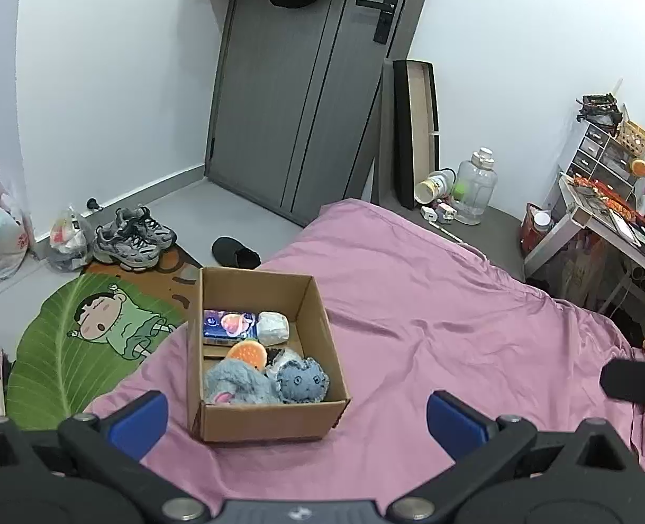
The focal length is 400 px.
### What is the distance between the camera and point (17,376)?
approx. 77.8 cm

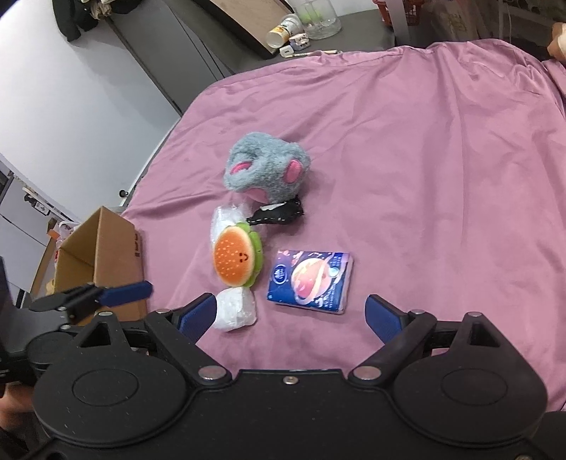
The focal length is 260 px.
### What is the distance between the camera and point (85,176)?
approx. 105.7 cm

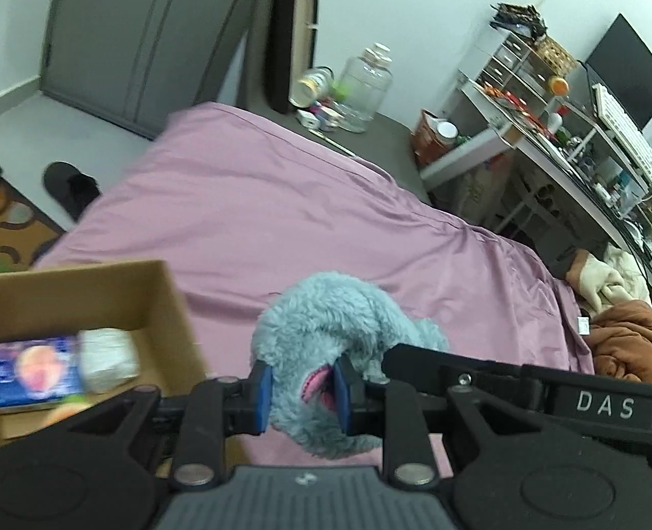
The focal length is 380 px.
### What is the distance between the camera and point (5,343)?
approx. 19.7 cm

